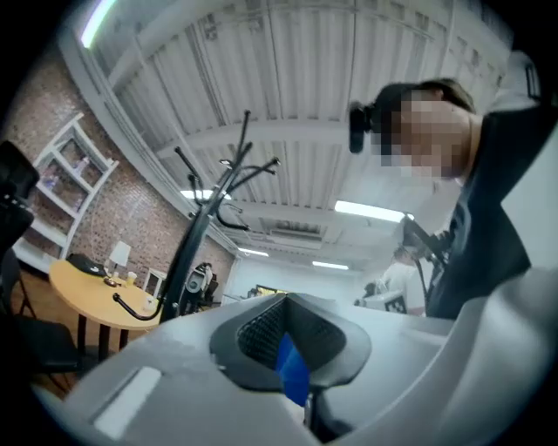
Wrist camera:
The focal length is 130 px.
[request] Between the rack located at (187, 253) and the point at (200, 305), what's closest to the camera?
[reply] the rack located at (187, 253)
[request] Estimate depth: the point at (374, 162).
[reply] 1.57 meters
[request] camera to the point at (353, 294) distance pls
[reply] 4.42 meters
[request] hey which is further back, the point at (246, 205) or the point at (264, 277)
[reply] the point at (264, 277)
[request] Find out if the point at (354, 252) is farther than 2.6 meters from the camera
Return a boolean.
[reply] true
[request] What is the depth value of the point at (170, 226)?
[reply] 2.77 meters
